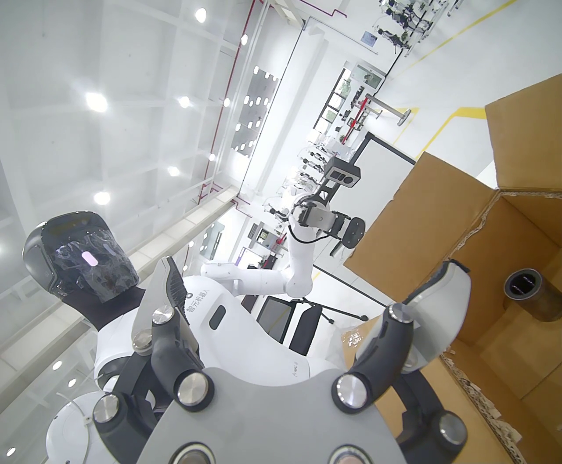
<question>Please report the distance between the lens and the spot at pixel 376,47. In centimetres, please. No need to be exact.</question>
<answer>426 cm</answer>
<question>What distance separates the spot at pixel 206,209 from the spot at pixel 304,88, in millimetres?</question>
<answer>3772 mm</answer>
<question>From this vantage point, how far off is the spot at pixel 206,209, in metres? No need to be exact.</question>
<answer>5.55 m</answer>
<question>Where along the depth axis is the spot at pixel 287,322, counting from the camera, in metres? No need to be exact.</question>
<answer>1.82 m</answer>
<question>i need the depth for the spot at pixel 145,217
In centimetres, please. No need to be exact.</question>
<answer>459 cm</answer>
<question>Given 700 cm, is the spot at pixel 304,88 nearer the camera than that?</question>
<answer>yes</answer>
